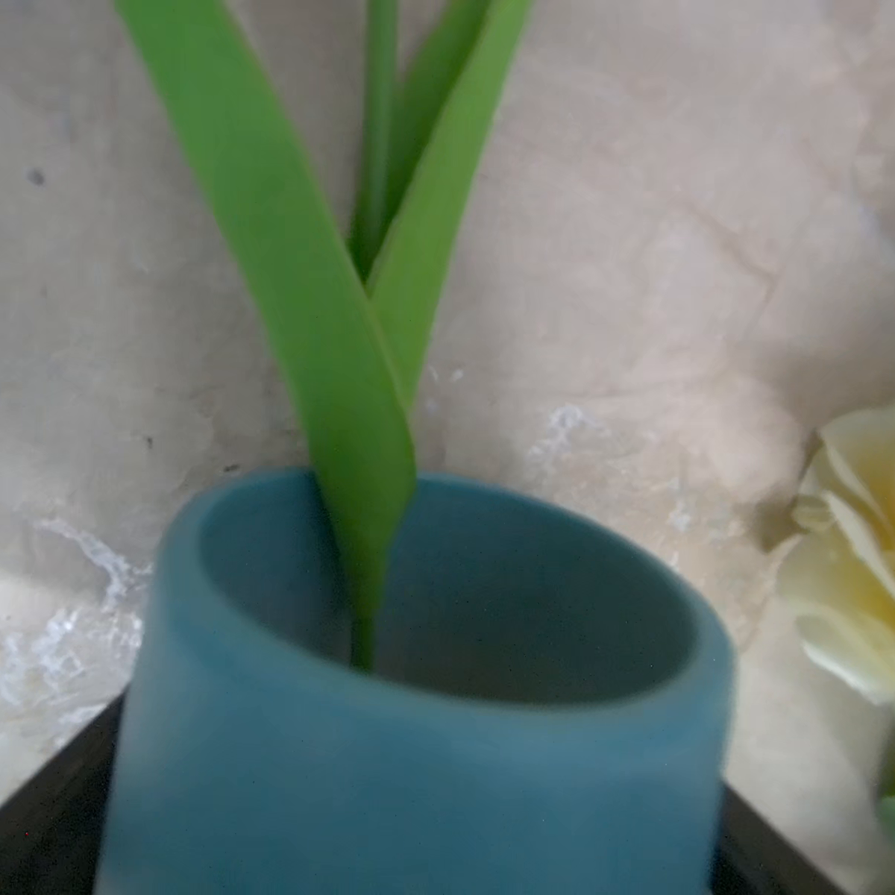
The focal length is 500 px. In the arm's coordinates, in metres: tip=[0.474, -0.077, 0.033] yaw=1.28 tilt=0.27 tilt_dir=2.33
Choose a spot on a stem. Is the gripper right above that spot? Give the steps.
Stem: pixel (382, 32)
Where the gripper would land: (373, 668)
Gap right in the picture ≈ 0.001 m
Gap up in the picture ≈ 0.111 m
Picture right, in the arm's axes = (cos(yaw), sin(yaw)) = (cos(1.28), sin(1.28)) = (0.287, 0.958)
Picture up, in the arm's axes = (-sin(yaw), cos(yaw)) = (-0.958, 0.287)
Move = gap right · picture right + gap up · picture up = 0.001 · (0.287, 0.958) + 0.111 · (-0.958, 0.287) = (-0.106, 0.033) m
Target = tip + move = (0.474, -0.077) + (-0.106, 0.033) = (0.368, -0.044) m
Distance to move = √((-0.106)² + 0.033²) = 0.111 m
Lined up (within 0.02 m)? 0.111 ≥ 0.02, so no
